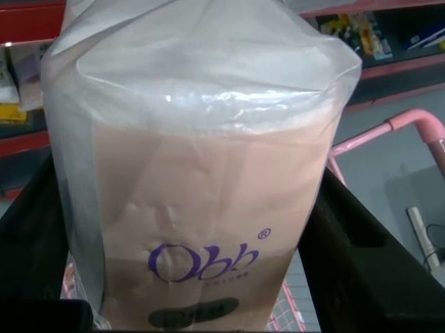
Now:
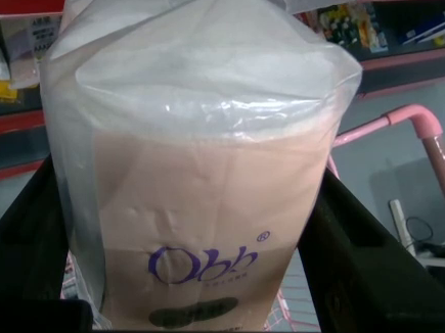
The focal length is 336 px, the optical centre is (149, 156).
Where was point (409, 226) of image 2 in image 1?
[430, 233]
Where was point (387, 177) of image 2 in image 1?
[403, 184]
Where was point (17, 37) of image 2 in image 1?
[26, 61]
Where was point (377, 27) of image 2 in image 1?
[380, 34]
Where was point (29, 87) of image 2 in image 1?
[37, 108]
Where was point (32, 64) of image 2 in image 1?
[40, 87]
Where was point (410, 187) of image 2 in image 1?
[429, 193]
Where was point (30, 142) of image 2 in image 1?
[41, 162]
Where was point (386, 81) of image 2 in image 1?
[394, 87]
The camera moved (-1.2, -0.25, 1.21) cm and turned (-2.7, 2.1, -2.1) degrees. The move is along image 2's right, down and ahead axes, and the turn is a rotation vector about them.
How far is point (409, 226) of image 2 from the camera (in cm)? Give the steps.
In image 1: (430, 233)
Lens distortion: small
Corrected for the turn = (430, 233) rotated by (2.7, -2.1, 2.1) degrees = (404, 224)
Parallax in x = 404 - 409 = -5 px, too small to triangulate
Depth by eye ≈ 169.7 cm
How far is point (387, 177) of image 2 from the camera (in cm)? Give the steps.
In image 1: (403, 184)
Lens distortion: small
Corrected for the turn = (403, 184) rotated by (2.7, -2.1, 2.1) degrees = (382, 176)
Parallax in x = 382 - 387 = -5 px, too small to triangulate
Depth by eye ≈ 166.7 cm
